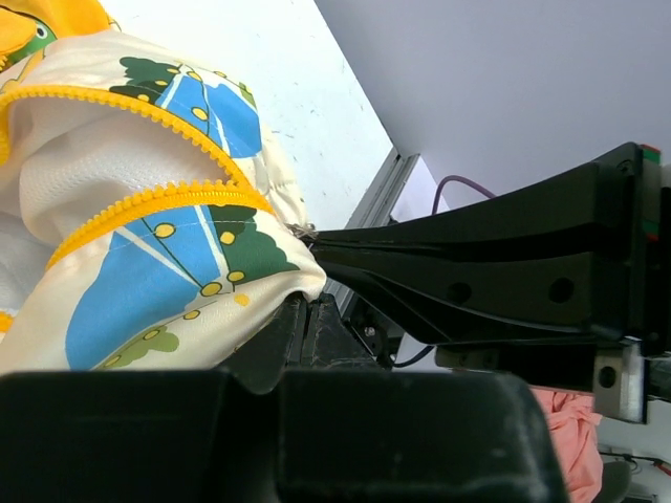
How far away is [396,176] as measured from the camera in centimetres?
65.0

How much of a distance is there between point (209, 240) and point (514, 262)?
0.309 feet

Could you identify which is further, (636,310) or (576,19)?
(576,19)

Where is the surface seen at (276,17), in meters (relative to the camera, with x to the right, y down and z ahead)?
(-0.061, -0.284, 0.487)

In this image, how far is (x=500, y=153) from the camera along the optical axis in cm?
66.2

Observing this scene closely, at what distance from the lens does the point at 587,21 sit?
1.682 feet

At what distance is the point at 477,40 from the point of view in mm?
572

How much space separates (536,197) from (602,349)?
0.049 metres

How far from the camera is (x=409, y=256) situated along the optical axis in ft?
0.512

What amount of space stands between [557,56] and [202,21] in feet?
1.505

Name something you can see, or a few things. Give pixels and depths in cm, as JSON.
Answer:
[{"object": "yellow zipper teeth", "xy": [148, 199], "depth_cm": 12.4}]

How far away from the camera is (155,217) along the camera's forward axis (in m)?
0.122

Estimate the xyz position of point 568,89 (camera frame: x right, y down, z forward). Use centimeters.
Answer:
(33.6, -23.1, 56.7)

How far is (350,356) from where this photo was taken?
3.40 inches

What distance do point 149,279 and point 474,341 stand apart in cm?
12.0

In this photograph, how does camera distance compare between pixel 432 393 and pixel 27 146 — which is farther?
pixel 27 146

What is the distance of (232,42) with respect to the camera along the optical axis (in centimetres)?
42.0

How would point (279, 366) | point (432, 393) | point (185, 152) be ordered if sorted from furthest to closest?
point (185, 152) > point (279, 366) > point (432, 393)
